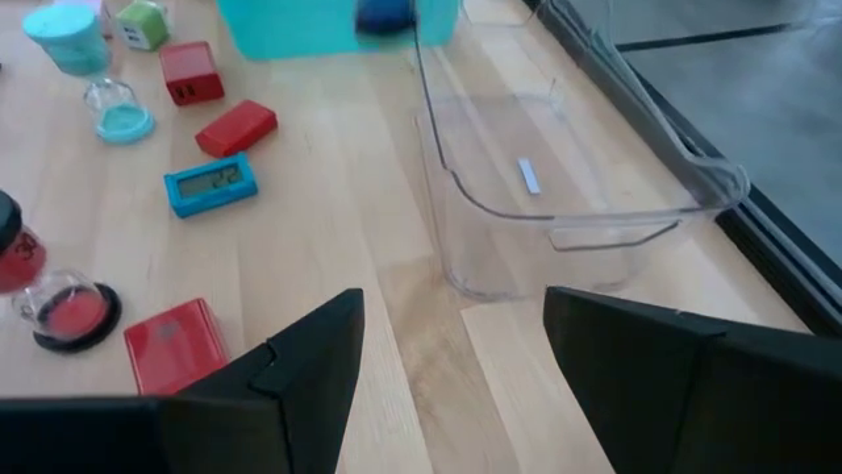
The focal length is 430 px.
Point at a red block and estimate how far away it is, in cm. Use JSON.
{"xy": [246, 123], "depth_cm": 36.7}
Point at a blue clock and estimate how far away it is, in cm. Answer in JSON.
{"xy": [217, 183], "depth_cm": 33.1}
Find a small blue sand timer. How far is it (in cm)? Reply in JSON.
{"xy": [62, 25], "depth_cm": 29.2}
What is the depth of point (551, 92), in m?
0.452
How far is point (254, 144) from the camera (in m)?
0.374
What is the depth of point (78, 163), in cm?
34.6
